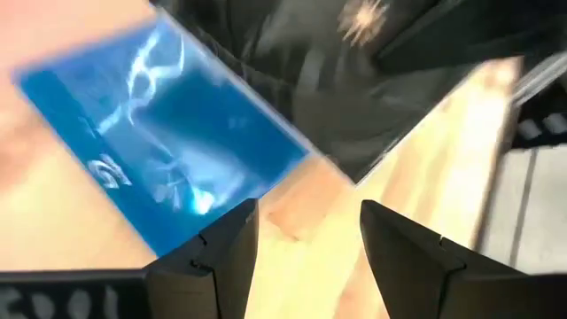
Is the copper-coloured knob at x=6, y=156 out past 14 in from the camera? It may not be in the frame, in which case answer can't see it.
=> can't see it
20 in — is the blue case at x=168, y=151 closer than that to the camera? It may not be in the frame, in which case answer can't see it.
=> Yes
